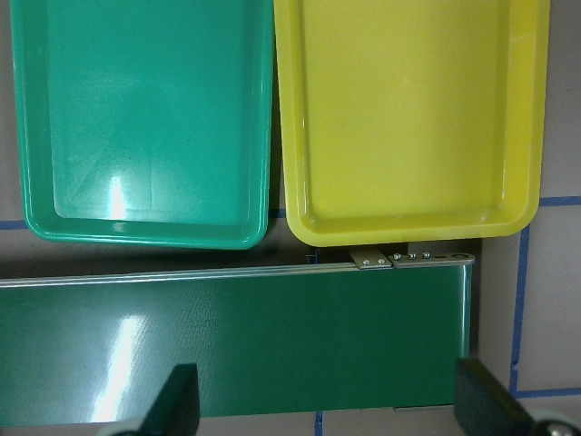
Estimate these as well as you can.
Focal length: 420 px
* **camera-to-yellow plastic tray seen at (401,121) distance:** 44.6 cm
